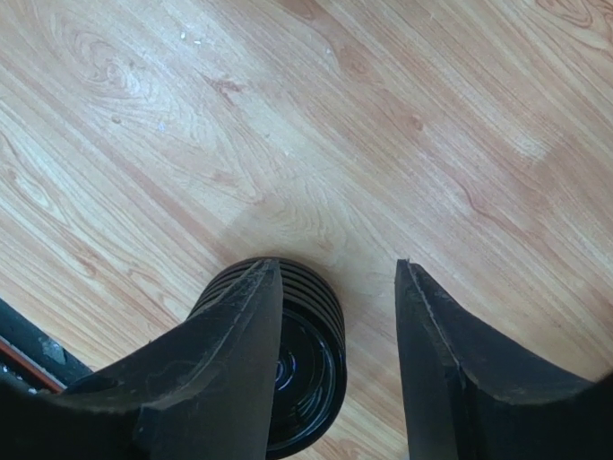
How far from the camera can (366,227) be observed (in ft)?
1.13

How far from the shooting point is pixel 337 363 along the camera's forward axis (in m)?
0.29

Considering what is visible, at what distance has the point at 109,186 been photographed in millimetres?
357

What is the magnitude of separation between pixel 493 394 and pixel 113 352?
0.36 metres

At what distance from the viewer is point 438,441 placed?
84 millimetres

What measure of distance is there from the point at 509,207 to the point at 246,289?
0.25 m

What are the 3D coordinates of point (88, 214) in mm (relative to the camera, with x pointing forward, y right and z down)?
(364, -134, -10)

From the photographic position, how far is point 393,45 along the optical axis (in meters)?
0.32

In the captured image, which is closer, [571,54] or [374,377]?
[571,54]

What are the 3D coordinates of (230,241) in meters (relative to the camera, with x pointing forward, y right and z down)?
(0.358, -0.046, 0.007)

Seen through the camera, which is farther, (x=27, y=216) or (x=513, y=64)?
(x=27, y=216)

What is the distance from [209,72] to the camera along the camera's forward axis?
33.1cm

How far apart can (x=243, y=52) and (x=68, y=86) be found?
10.7 centimetres

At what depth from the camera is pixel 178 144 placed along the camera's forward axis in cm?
34.5

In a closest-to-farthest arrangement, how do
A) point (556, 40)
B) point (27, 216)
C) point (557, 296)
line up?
point (556, 40) < point (557, 296) < point (27, 216)

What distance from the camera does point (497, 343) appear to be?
3.56 inches

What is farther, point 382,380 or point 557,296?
point 382,380

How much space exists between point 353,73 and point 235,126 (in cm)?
7.5

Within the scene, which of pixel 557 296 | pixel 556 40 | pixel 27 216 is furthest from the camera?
pixel 27 216

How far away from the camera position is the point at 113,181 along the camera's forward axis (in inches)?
14.03

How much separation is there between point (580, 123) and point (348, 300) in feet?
0.56

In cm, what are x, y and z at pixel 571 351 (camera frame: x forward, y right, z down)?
(35.2, 16.5, 7.5)

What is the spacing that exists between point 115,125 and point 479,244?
0.23 m
